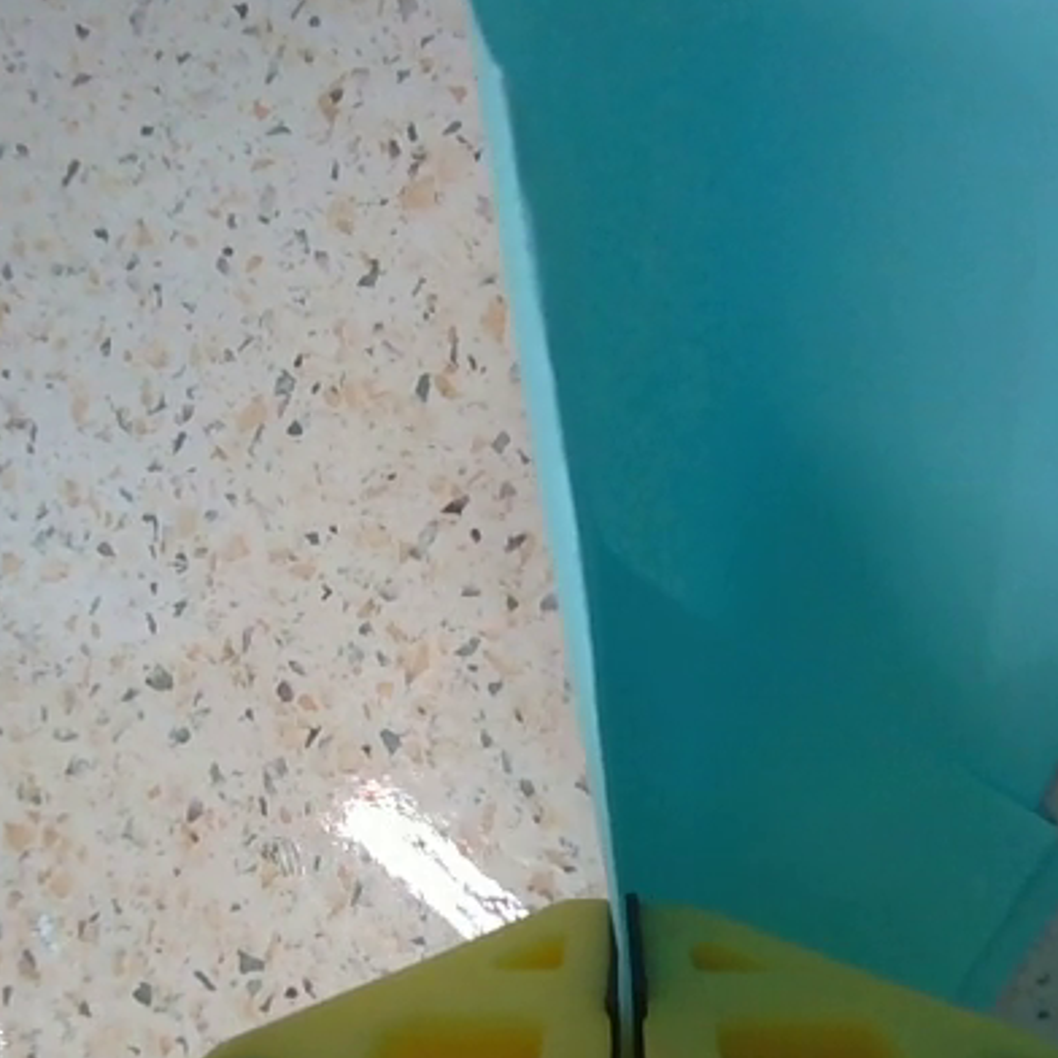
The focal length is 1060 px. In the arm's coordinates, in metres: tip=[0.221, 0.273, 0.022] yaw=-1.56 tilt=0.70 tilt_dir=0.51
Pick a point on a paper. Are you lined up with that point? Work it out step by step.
Paper: pixel (878, 311)
Spot straight below the gripper: (681, 925)
Offset right in the picture ~ 0.023 m
Offset up in the picture ~ 0.060 m
Picture right, in the arm's axes = (cos(yaw), sin(yaw)) = (cos(-1.56), sin(-1.56)) = (0.011, -1.000)
Picture up, in the arm's axes = (-sin(yaw), cos(yaw)) = (1.000, 0.011)
Move = offset right * picture right + offset up * picture up = 0.023 * (0.011, -1.000) + 0.060 * (1.000, 0.011) = (0.060, -0.022) m
Target = tip + move = (0.221, 0.273) + (0.060, -0.022) = (0.281, 0.251) m
Distance to move = sqrt(0.060**2 + (-0.022)**2) = 0.064 m
Lined up (within 0.02 m)? 0.064 >= 0.02, so no
